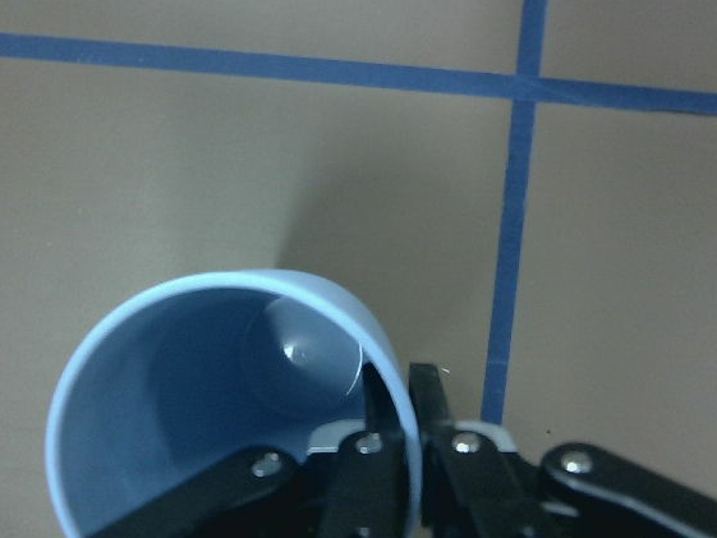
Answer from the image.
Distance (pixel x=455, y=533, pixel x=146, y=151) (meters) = 0.206
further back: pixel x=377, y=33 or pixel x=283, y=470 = pixel x=377, y=33
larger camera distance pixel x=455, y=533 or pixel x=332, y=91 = pixel x=332, y=91
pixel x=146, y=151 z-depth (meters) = 0.250
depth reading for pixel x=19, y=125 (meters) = 0.249
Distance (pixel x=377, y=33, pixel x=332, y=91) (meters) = 0.029
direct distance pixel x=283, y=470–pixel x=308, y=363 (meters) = 0.137
